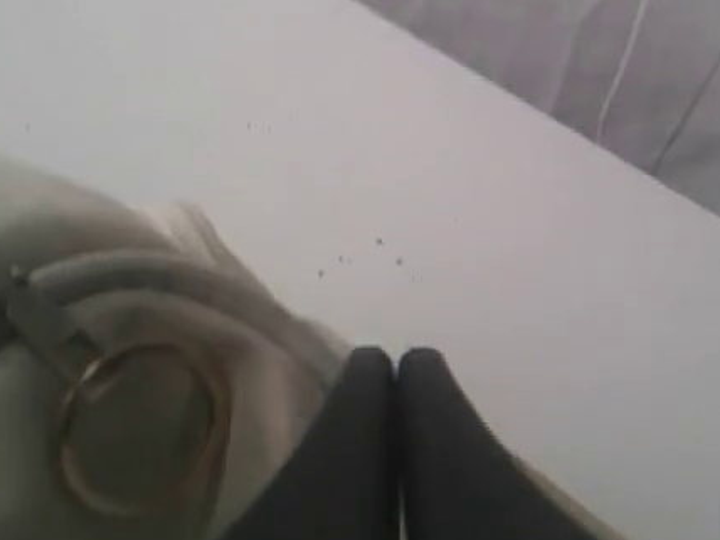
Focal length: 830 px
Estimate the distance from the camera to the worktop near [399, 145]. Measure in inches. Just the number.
17.8

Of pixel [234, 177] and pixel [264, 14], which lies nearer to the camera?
pixel [234, 177]

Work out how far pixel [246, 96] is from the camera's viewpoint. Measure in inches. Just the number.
18.3

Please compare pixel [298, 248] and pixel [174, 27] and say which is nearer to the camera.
pixel [298, 248]

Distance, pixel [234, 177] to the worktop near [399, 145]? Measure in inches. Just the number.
3.6

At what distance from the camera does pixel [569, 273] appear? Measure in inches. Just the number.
16.1

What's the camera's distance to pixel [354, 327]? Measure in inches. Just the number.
14.9

